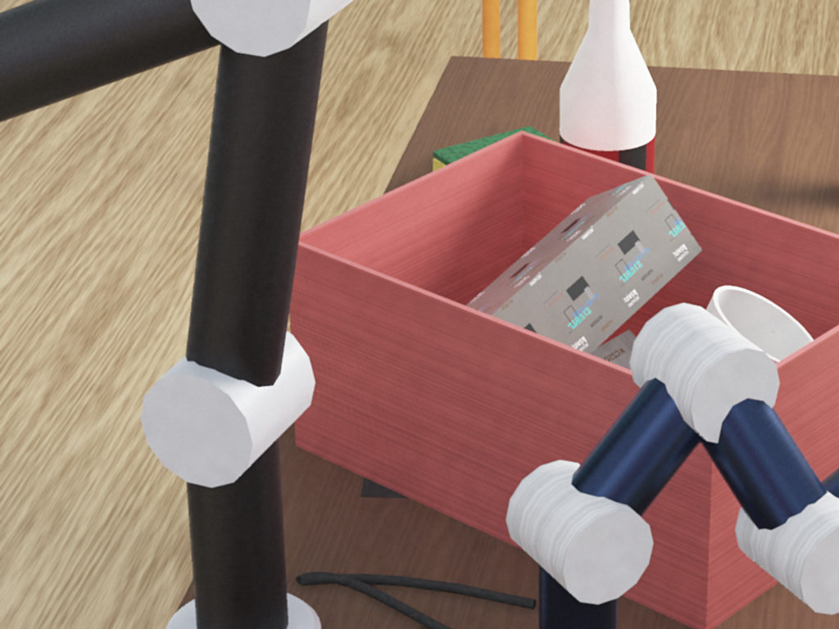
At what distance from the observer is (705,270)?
191.4 centimetres

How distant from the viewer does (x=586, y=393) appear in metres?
1.68

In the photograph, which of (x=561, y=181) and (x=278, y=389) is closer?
(x=278, y=389)

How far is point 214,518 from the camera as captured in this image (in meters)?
1.57

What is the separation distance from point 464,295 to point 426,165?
387mm

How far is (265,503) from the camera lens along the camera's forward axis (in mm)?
1569

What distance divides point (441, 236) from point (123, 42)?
1.892 ft

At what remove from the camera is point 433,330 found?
5.764ft

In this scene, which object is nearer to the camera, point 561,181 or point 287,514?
point 287,514

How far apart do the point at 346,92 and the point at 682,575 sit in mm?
2554

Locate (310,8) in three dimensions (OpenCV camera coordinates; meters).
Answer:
(-0.059, -0.164, 1.368)

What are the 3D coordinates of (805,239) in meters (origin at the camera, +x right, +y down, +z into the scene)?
(0.277, -0.054, 1.837)

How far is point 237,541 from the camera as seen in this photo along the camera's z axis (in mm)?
1573

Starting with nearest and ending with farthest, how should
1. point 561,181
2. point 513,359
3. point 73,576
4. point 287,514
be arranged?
point 513,359 → point 287,514 → point 561,181 → point 73,576

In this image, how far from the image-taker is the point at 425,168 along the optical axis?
2.36 meters

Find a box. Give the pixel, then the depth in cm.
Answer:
[594, 267], 180.1 cm

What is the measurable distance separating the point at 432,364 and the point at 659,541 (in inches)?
8.26

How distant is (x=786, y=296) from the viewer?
6.129ft
